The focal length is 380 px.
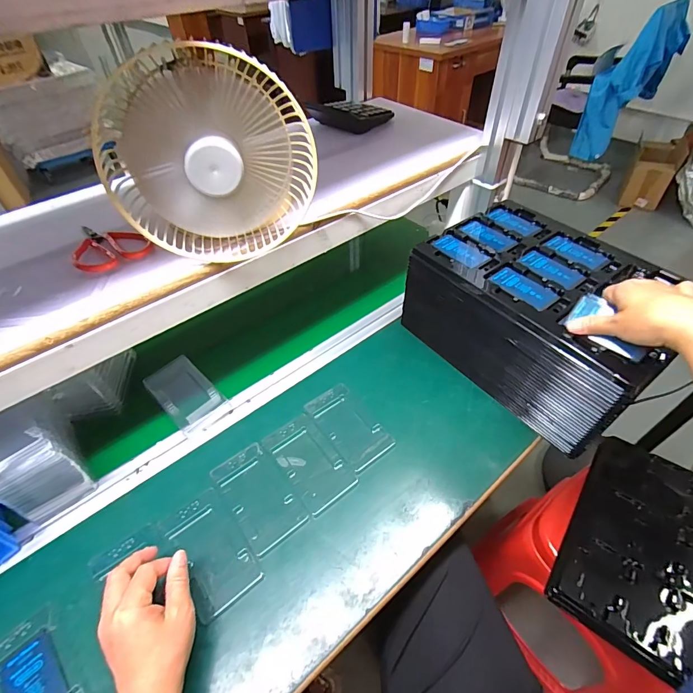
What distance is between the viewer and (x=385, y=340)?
679mm

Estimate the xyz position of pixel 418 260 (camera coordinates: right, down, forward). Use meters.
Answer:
(0.108, -0.129, 0.576)

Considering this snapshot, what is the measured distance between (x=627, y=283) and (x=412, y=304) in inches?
11.79

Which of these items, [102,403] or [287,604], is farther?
[102,403]

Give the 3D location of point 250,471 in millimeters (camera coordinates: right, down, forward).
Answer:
(-125, 163, 502)

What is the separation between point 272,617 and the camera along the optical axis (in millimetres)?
404

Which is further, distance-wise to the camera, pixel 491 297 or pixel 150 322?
pixel 491 297

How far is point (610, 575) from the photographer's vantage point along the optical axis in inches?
23.80

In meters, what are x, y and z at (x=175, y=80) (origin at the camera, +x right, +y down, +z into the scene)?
(-0.155, -0.241, 0.348)

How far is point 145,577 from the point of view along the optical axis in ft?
1.191

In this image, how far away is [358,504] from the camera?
18.91 inches

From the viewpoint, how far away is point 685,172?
6.823ft

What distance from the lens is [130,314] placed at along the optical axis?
1.325 feet

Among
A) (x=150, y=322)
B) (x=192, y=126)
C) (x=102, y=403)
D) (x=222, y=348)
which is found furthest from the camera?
(x=222, y=348)

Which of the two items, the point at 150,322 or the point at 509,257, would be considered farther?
the point at 509,257

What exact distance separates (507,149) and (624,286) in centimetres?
33.8

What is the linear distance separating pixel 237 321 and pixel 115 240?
0.407 meters

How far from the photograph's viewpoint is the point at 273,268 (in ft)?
1.652

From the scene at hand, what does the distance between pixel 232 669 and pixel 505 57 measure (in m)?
0.823

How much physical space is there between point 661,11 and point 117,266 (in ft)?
8.800

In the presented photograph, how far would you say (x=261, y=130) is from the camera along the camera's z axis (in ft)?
1.295

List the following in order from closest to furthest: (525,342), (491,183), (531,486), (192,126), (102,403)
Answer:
(192,126), (525,342), (102,403), (491,183), (531,486)

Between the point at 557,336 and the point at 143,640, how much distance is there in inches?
20.37
